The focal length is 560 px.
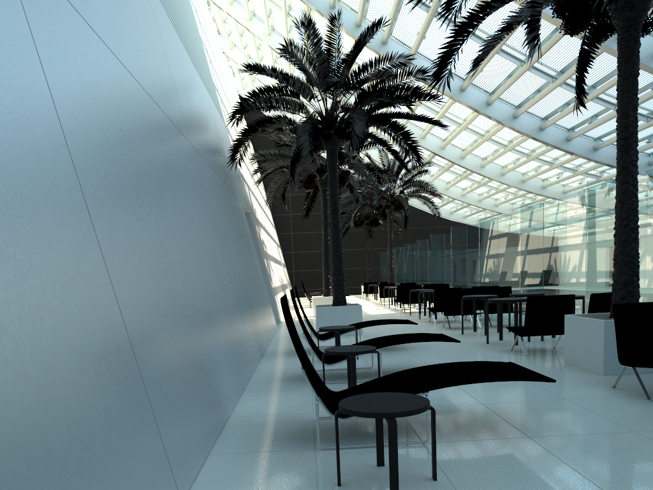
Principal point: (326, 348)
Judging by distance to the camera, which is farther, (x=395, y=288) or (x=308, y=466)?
(x=395, y=288)

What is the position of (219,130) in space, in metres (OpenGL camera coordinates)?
(-2.55, 5.20, -13.26)

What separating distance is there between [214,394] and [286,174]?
13887mm

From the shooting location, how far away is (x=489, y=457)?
385cm

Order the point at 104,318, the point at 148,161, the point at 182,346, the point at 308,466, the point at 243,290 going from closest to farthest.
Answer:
the point at 104,318 < the point at 308,466 < the point at 182,346 < the point at 148,161 < the point at 243,290

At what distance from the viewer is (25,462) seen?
1838 millimetres

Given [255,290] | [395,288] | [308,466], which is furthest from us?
[395,288]

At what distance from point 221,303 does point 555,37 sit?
11.3m

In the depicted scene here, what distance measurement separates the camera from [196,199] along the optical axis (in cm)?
693

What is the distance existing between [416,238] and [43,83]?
1387 inches

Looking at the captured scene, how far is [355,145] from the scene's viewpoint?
10.4 metres

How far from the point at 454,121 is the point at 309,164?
41.4 ft

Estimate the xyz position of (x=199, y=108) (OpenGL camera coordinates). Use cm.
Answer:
(-232, 439, -1018)

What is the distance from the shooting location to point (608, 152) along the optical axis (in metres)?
18.1

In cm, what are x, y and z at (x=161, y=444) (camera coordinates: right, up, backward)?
(-95, -55, -319)

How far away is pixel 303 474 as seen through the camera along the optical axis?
368 cm

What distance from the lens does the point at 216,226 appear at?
26.5 feet

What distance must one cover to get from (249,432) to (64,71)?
2.90m

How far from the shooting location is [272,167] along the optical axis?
1681 centimetres

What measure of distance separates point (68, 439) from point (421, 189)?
2384cm

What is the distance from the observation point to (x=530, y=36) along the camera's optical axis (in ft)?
17.8

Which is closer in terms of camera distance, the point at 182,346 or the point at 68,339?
the point at 68,339

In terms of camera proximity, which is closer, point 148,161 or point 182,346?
point 182,346
